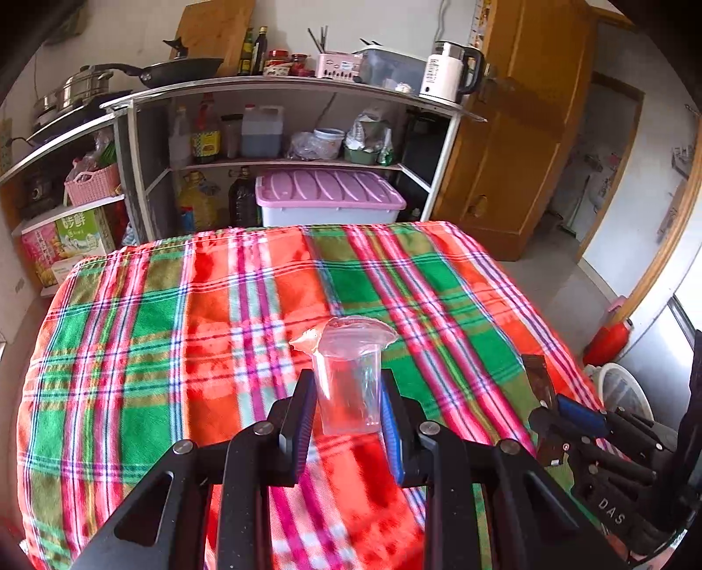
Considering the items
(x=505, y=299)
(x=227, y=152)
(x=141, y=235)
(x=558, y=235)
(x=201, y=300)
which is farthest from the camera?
(x=558, y=235)

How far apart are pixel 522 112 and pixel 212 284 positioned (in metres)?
1.31

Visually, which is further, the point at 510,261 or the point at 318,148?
the point at 510,261

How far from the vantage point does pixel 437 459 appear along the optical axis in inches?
2.42

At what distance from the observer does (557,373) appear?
21.8 centimetres

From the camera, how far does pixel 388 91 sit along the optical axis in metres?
0.58

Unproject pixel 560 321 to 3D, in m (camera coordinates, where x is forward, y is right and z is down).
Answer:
(1.175, 1.198, 0.084)

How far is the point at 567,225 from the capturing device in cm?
249.2

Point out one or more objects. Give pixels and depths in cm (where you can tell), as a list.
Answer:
- plaid tablecloth (131,350): 16.5 cm
- clear plastic cup (349,377)

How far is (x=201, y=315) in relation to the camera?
0.20 meters

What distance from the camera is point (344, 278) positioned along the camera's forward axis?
26.2cm

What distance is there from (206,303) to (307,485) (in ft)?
0.55

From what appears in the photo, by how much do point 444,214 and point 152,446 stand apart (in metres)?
1.24

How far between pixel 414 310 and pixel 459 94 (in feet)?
2.60

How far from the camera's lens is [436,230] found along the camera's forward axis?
14.47 inches

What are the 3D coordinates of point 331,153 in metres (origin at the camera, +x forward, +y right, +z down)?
(0.953, -0.067, -0.610)

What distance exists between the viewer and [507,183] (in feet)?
3.40

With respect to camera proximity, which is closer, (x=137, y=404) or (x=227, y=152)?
(x=137, y=404)
